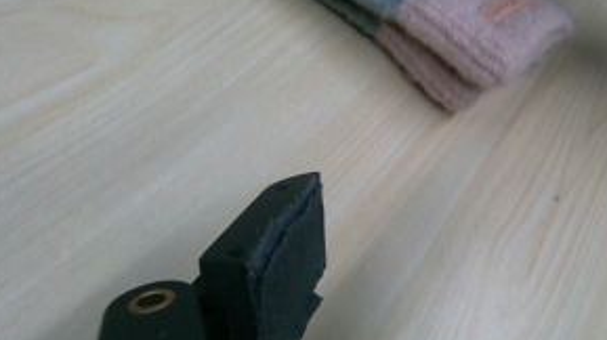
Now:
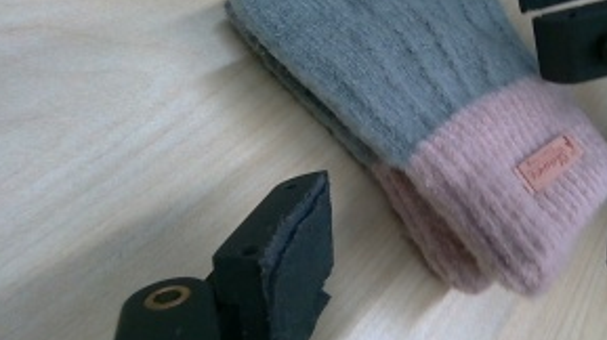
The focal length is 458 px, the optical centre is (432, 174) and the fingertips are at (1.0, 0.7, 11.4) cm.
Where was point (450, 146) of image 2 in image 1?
out of view
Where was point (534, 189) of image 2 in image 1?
[494, 21]
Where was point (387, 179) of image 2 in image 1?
[388, 38]
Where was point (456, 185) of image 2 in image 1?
[433, 17]
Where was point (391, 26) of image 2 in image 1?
out of view
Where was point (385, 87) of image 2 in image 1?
out of view
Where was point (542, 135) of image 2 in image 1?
out of view
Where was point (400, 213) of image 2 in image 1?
[402, 63]
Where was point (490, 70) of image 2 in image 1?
out of view
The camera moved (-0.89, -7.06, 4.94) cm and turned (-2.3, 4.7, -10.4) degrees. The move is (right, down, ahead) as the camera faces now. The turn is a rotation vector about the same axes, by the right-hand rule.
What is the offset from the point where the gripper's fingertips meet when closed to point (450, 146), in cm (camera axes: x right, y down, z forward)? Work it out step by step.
Same point in image 1: out of view, so can't triangulate
Depth by eye ≈ 13.9 cm
Right of the camera = (x − centre x) × depth / focal length = (450 − 432) × 13.9 / 458 = 0.5 cm
Down from the camera = (y − centre y) × depth / focal length = (146 − 174) × 13.9 / 458 = -0.8 cm
From the fingertips = (right, down, depth) − fingertips = (0.5, -0.8, 13.9) − (1.0, 0.7, 11.4) = (-0.5, -1.5, 2.5) cm
Would closing now pinch that exact spot? no
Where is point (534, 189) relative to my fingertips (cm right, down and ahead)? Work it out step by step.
Same point in image 1: (494, 21)
Lens distortion: small
With the camera's turn undone = (494, 21) rotated by (2.3, -4.7, 10.4) degrees = (485, 12)
Shift in y = 12 − 189 = -177 px
Pixels from centre = 12 − 174 = -162 px
Depth = (focal length × move down − pixels from centre × move ahead) / shift = (458 × (-7.06) − (-162) × 4.94) / (-177) = (-3233.48 − (-800.28)) / (-177) = -2433.2 / (-177) = 13.7 cm
Right of the camera = (x − centre x) × depth / focal length = (534 − 432) × 13.7 / 458 = 3.1 cm
Down from the camera = (y − centre y) × depth / focal length = (189 − 174) × 13.7 / 458 = 0.4 cm
From the fingertips = (right, down, depth) − fingertips = (3.1, 0.4, 13.7) − (1.0, 0.7, 11.4) = (2.1, -0.3, 2.3) cm
Would closing now pinch that exact spot? no
